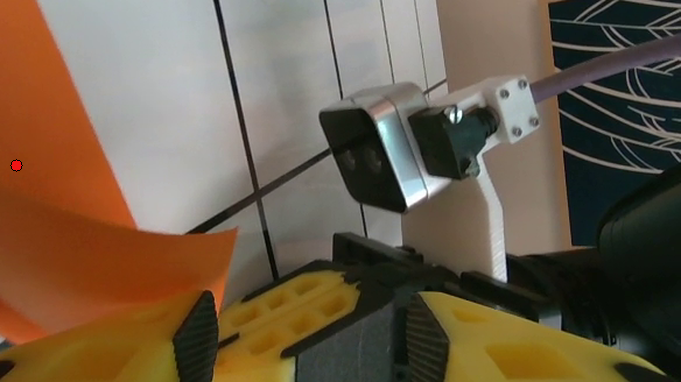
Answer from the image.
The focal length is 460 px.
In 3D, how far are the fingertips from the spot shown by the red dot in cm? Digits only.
7.7
